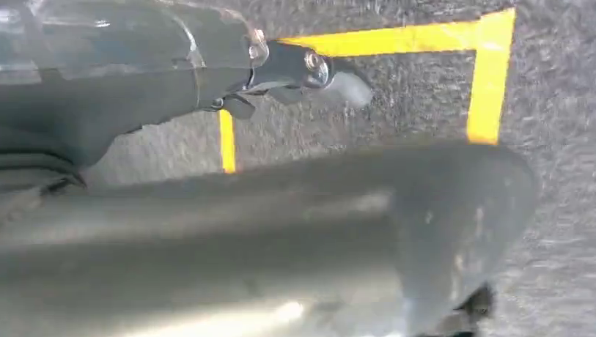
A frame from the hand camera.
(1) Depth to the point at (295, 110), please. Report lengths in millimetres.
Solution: The depth is 673 mm.
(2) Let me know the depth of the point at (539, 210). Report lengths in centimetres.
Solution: The point at (539, 210) sits about 47 cm away.
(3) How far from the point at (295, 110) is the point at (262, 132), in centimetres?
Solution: I get 10 cm.
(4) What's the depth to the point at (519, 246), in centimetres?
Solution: It's roughly 50 cm from the lens.
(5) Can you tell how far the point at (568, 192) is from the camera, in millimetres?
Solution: 453 mm, roughly.
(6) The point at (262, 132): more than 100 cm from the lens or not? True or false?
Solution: false
